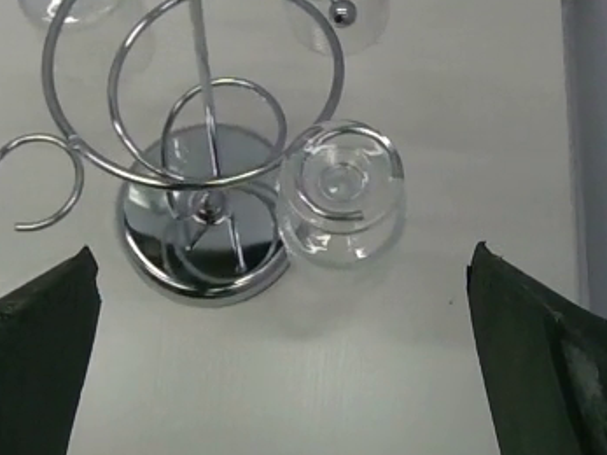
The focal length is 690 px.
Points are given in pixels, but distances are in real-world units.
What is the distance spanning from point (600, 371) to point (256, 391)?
45.1 centimetres

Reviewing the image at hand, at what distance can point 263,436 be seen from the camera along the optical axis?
0.51m

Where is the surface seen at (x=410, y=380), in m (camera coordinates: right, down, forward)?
(0.080, 0.114, 0.524)

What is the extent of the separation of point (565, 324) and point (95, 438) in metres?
0.46

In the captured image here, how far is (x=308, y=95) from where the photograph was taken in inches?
23.10

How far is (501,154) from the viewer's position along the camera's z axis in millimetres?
579

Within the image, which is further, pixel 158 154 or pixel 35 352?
pixel 158 154

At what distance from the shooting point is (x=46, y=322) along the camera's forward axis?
0.399ft

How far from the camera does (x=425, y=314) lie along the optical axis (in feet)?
1.77

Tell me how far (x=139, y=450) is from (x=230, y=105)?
0.28 meters

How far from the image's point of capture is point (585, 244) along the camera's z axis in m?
0.57

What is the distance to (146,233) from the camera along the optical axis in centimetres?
53.0

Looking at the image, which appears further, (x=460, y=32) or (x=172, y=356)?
(x=460, y=32)

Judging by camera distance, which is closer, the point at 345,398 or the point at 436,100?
the point at 345,398

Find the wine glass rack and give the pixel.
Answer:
(205,230)

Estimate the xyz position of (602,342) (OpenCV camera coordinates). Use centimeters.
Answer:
(4.1, 1.6, 9.5)

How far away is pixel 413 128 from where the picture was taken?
583 millimetres

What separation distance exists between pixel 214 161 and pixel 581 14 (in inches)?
14.98
